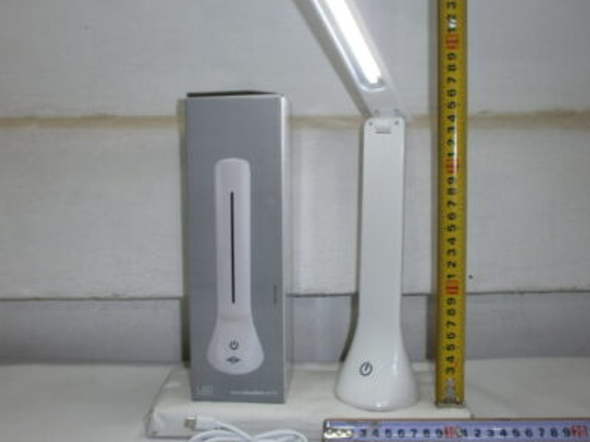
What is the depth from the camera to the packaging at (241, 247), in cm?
52.4
